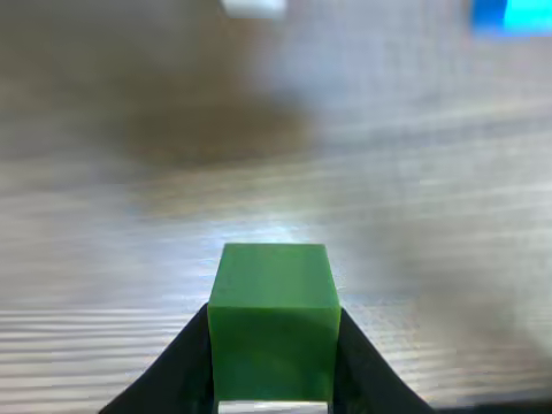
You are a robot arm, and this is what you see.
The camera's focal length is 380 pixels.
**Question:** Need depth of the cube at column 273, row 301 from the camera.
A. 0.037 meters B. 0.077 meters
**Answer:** B. 0.077 meters

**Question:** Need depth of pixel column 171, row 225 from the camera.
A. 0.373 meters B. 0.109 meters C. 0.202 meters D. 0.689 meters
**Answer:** C. 0.202 meters

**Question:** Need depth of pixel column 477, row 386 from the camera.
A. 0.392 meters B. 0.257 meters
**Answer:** B. 0.257 meters

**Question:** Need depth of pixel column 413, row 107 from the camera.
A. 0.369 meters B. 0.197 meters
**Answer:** B. 0.197 meters

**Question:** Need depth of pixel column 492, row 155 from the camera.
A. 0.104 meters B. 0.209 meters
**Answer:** B. 0.209 meters

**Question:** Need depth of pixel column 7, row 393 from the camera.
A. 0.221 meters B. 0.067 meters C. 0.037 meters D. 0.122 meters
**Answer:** A. 0.221 meters

